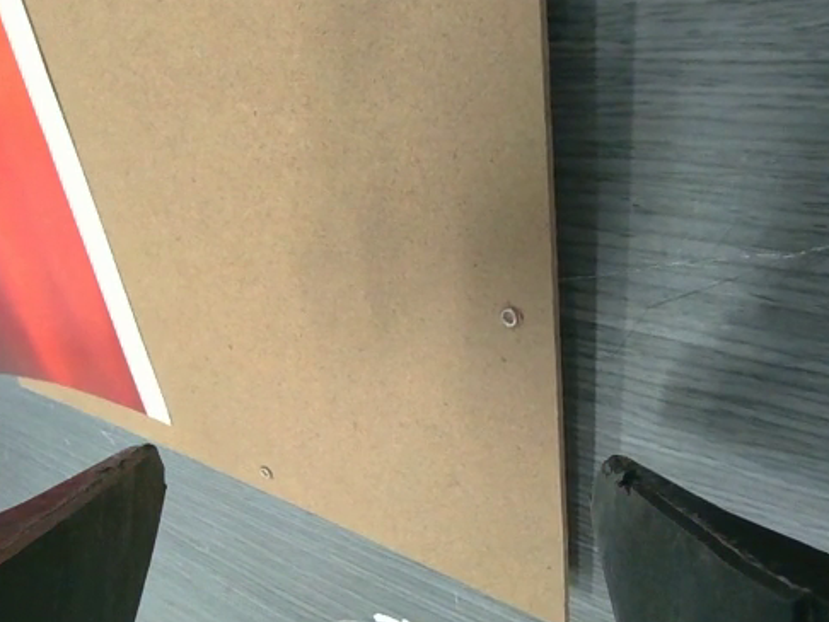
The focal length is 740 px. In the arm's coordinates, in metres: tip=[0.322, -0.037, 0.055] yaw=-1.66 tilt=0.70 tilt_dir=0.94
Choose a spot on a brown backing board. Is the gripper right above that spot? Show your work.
Brown backing board: at (304, 103)
Where the gripper would land: (468, 391)
Gap right in the picture ≈ -0.046 m
Gap up in the picture ≈ 0.061 m
Picture right, in the arm's axes = (cos(yaw), sin(yaw)) = (cos(-1.66), sin(-1.66)) = (-0.089, -0.996)
Picture up, in the arm's axes = (-sin(yaw), cos(yaw)) = (0.996, -0.089)
Move = gap right × picture right + gap up × picture up = -0.046 × (-0.089, -0.996) + 0.061 × (0.996, -0.089) = (0.065, 0.040) m
New position = tip + move = (0.322, -0.037) + (0.065, 0.040) = (0.387, 0.003) m
Length of the move = √(0.065² + 0.040²) = 0.076 m
Lined up (within 0.02 m)? 0.076 ≥ 0.02, so no
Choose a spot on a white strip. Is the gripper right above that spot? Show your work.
White strip: at (69, 145)
Where the gripper would land: (468, 391)
Gap right in the picture ≈ -0.155 m
Gap up in the picture ≈ 0.035 m
Picture right, in the arm's axes = (cos(yaw), sin(yaw)) = (cos(-1.66), sin(-1.66)) = (-0.089, -0.996)
Picture up, in the arm's axes = (-sin(yaw), cos(yaw)) = (0.996, -0.089)
Move = gap right × picture right + gap up × picture up = -0.155 × (-0.089, -0.996) + 0.035 × (0.996, -0.089) = (0.049, 0.151) m
New position = tip + move = (0.322, -0.037) + (0.049, 0.151) = (0.371, 0.114) m
Length of the move = √(0.049² + 0.151²) = 0.159 m
Lined up (within 0.02 m)? 0.159 ≥ 0.02, so no
